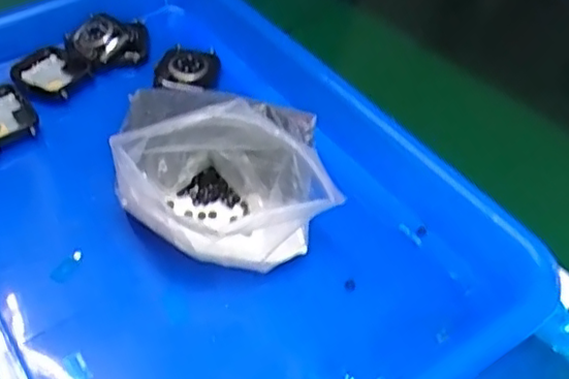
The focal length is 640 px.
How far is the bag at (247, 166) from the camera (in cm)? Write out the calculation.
Opposite edges: (116, 193), (343, 194)
True size ≈ 10.6 cm
Size in the image = √((343 − 116)² + (194 − 193)²) = 227 px
Distance from the camera = focal length × true size / size in the image = 640 × 10.6 / 227 = 29.9 cm
